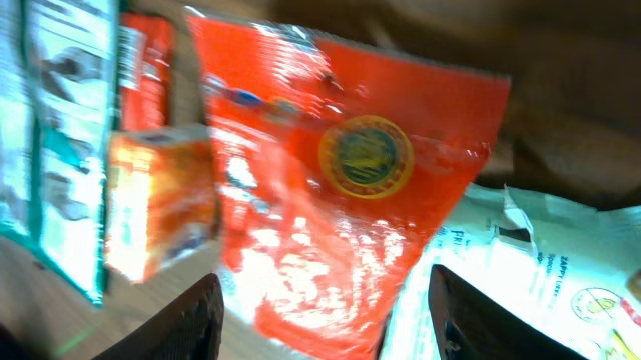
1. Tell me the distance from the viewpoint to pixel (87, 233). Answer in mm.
243 mm.
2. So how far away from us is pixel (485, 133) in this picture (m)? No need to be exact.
0.10 m.
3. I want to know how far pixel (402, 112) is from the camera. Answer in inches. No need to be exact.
4 in.
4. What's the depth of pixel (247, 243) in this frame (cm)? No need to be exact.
14 cm.
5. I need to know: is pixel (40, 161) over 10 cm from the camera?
Yep.
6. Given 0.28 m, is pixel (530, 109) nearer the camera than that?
Yep.
